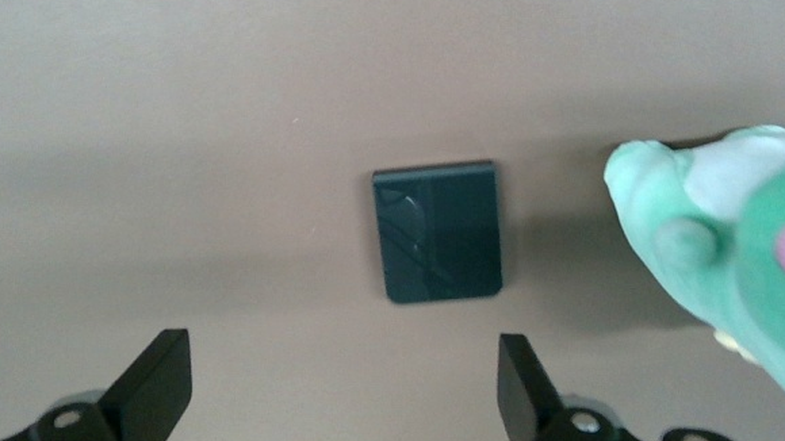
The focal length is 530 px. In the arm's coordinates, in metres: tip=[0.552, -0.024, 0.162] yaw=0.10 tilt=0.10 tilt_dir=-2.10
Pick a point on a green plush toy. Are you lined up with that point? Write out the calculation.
Green plush toy: pixel (715, 217)
Spot straight below the gripper: (378, 204)
Error right in the picture ≈ 0.146 m
Error up in the picture ≈ 0.022 m (measured parallel to the ground, though from here the point appears below the landing spot)
Picture right, in the arm's axes = (cos(yaw), sin(yaw)) = (cos(0.10), sin(0.10)) = (0.995, 0.100)
Picture up, in the arm's axes = (-sin(yaw), cos(yaw)) = (-0.100, 0.995)
Move = error right * picture right + error up * picture up = 0.146 * (0.995, 0.100) + 0.022 * (-0.100, 0.995) = (0.143, 0.036) m
New position = tip + move = (0.552, -0.024) + (0.143, 0.036) = (0.695, 0.012) m
Length of the move = sqrt(0.143^2 + 0.036^2) = 0.147 m
Lined up (within 0.02 m)? 0.147 >= 0.02, so no
